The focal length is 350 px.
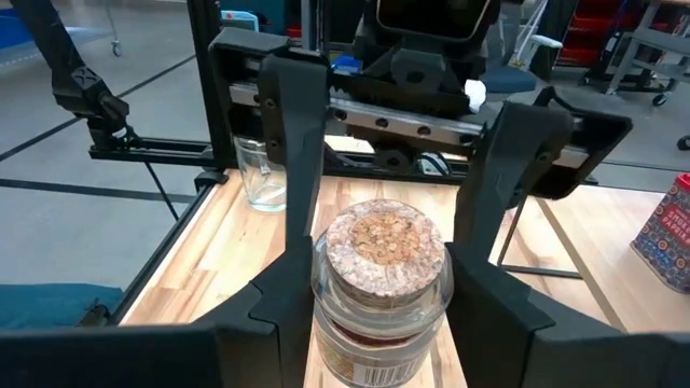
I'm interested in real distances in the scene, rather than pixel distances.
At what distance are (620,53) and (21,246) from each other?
17.397 ft

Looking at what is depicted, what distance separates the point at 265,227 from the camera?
56.4 centimetres

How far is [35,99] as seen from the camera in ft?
9.89

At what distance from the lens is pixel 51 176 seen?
6.731 ft

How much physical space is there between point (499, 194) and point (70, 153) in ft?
9.40

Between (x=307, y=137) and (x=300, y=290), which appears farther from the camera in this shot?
(x=307, y=137)

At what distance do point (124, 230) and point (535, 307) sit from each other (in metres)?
1.98

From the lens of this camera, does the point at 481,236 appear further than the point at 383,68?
No

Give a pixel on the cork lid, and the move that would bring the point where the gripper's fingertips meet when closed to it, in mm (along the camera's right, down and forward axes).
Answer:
(385,250), offset (-1, -5, -22)

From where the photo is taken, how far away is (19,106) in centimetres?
287.3

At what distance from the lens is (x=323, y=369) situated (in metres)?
0.38

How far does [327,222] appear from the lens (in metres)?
0.58

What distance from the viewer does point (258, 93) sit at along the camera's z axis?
0.17 m

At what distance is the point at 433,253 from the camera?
87 millimetres

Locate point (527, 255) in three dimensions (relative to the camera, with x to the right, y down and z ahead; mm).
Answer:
(281, 91, 539)

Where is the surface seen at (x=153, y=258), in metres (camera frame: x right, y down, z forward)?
(-0.276, 0.087, 0.497)

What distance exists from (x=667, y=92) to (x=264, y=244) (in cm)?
489.3

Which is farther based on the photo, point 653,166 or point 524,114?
point 653,166
